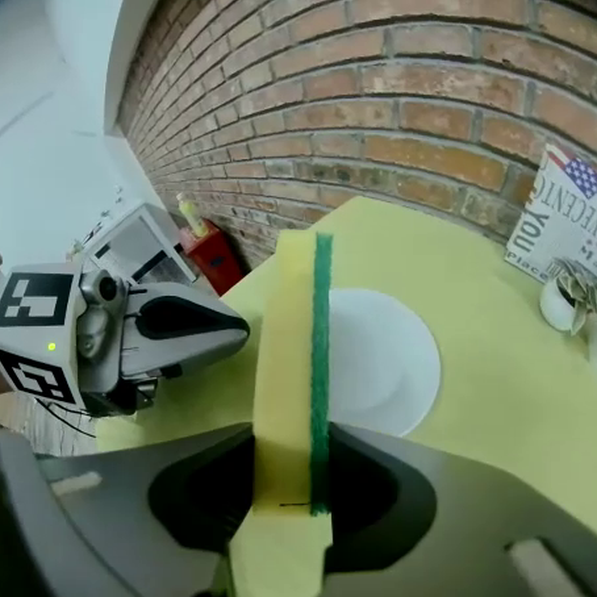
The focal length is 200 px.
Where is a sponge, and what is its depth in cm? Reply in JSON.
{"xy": [292, 364], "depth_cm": 9.6}
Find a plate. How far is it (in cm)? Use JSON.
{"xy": [383, 350], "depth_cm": 17.4}
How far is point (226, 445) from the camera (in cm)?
6.5
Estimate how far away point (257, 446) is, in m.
0.081
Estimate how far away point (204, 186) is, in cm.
76.2
